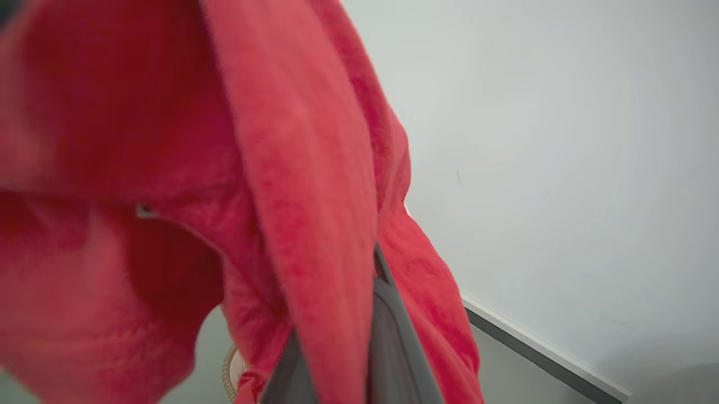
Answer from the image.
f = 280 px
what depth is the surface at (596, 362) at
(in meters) 0.537 meters or so.
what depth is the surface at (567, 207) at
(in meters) 0.487 meters or so.
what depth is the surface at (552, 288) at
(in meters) 0.554 meters or so.
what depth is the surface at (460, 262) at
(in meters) 0.697 meters or so.
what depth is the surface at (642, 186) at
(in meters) 0.402 meters or so.
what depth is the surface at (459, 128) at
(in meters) 0.580 meters or so.
